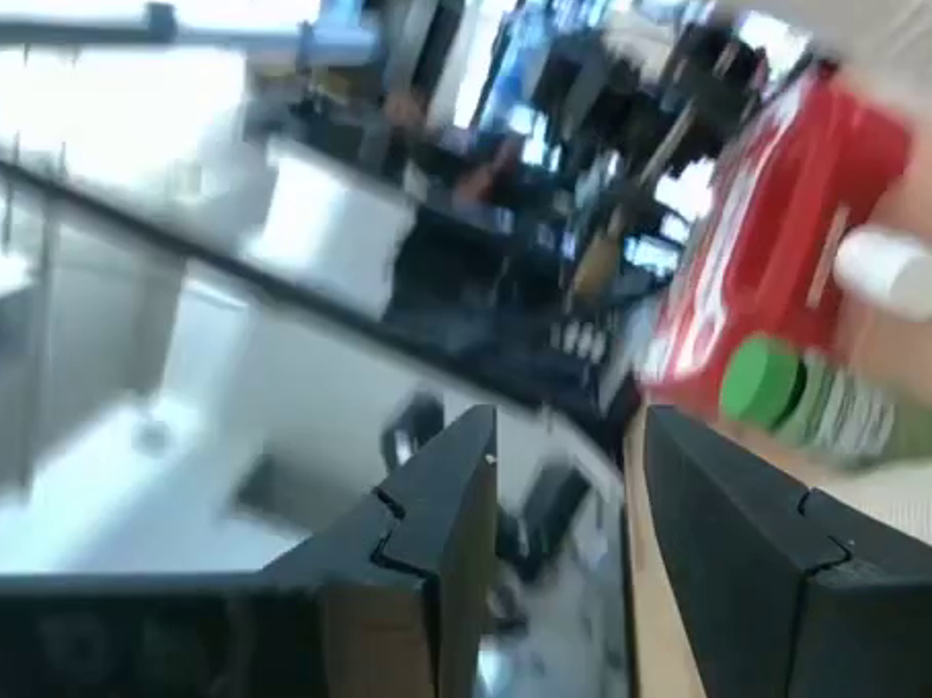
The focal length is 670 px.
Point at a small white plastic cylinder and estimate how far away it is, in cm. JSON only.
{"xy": [891, 269], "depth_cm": 34.9}
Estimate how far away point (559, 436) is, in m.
0.834
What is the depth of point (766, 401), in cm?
31.6
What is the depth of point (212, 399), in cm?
397.6
